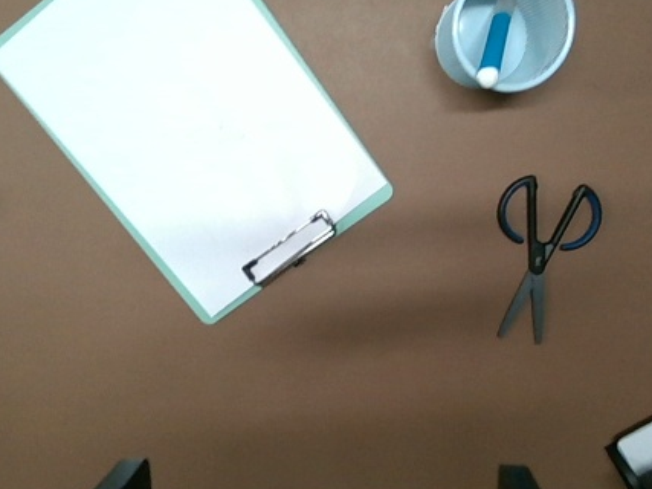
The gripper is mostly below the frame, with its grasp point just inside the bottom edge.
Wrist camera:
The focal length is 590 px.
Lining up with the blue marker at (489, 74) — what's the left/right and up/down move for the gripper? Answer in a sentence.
Move 3.9 inches right and 6.4 inches up.
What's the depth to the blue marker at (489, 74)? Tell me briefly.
16.3 inches or so.
